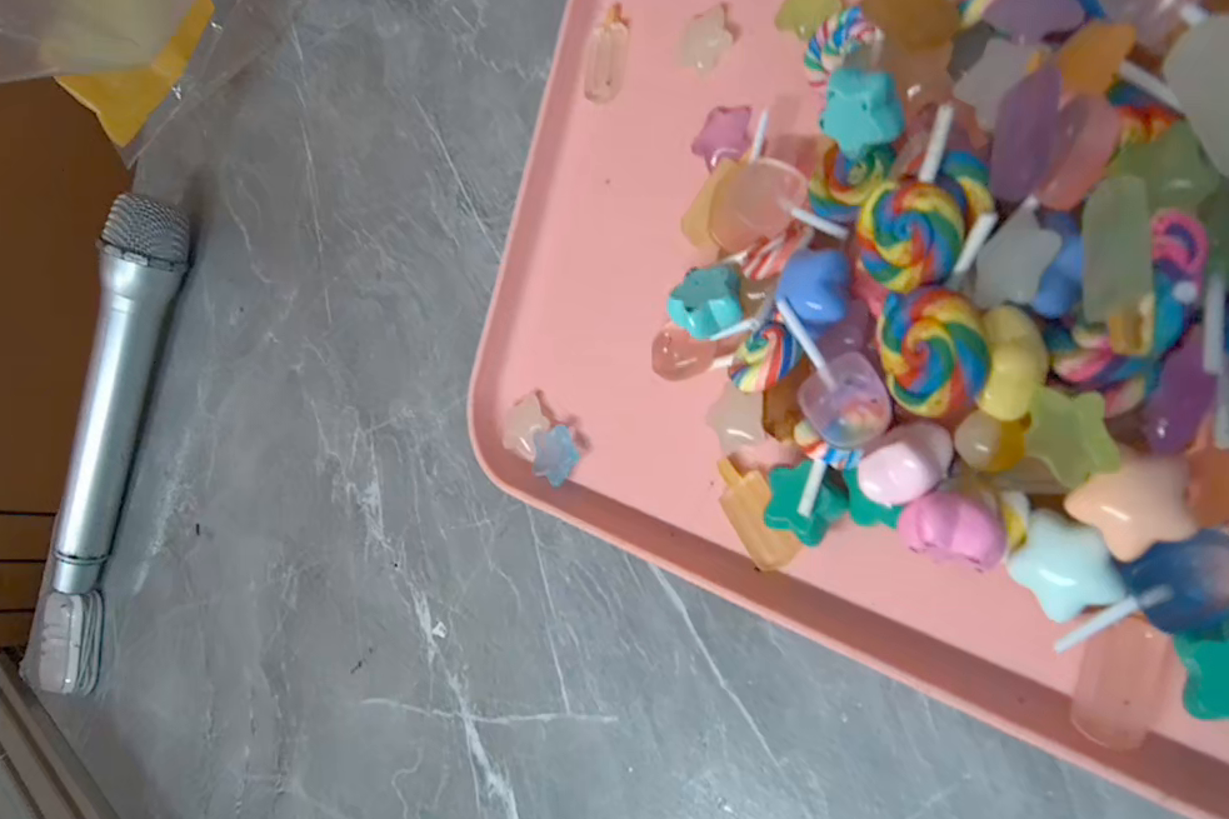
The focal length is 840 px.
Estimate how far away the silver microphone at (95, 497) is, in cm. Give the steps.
Actual size ≈ 28.8 cm
Opposite edges: (57, 690), (154, 201)
Size in the image = √((154 − 57)² + (690 − 201)²) = 499 px
Depth = focal length × actual size / size in the image = 840 × 28.8 / 499 = 48.5 cm
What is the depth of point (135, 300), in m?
0.493
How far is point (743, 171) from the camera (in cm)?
25.8
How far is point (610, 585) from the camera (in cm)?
29.2
